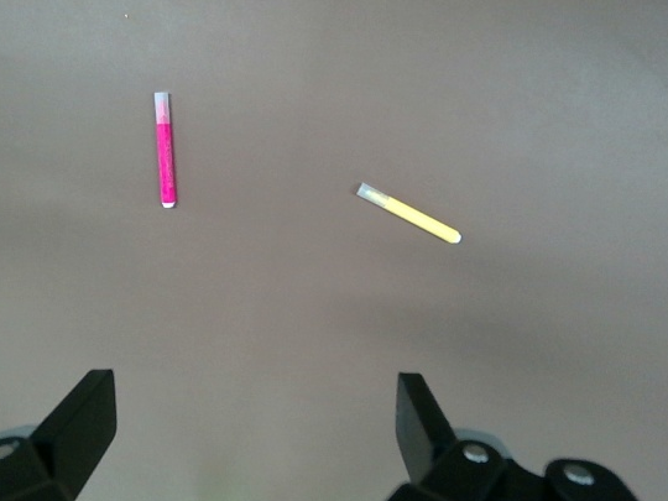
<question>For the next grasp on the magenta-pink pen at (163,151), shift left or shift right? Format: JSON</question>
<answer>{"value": "left"}</answer>
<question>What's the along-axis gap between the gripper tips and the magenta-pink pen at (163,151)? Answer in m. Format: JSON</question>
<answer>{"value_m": 0.400}</answer>
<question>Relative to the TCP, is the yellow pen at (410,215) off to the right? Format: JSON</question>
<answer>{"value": true}</answer>
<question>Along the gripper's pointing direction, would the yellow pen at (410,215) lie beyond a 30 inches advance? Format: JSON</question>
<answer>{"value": false}</answer>
